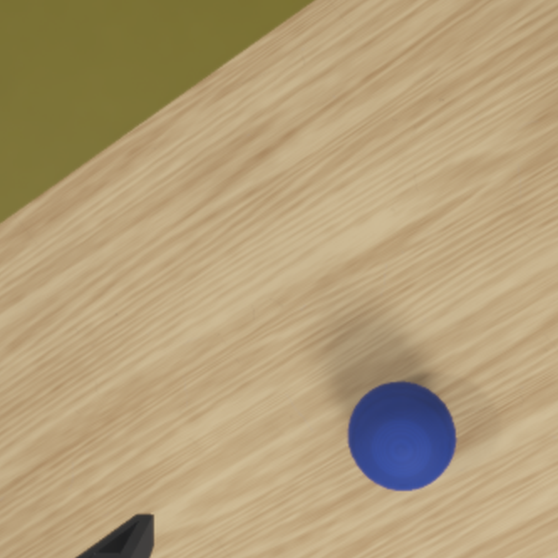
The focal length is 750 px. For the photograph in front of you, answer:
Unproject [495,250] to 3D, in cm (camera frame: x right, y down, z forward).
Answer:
(8.9, -1.2, 30.7)

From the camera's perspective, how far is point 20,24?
1.101ft

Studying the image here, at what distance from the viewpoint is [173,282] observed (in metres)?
0.33

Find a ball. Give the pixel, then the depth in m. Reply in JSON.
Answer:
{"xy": [401, 436], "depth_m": 0.276}

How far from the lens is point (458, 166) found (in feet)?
1.01

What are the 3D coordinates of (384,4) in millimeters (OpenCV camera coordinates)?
(44, -114, 309)

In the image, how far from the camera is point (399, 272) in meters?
0.31

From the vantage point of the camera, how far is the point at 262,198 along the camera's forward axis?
0.32 meters

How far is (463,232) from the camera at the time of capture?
30.9 cm

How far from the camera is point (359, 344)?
0.32m

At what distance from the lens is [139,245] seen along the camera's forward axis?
13.08 inches
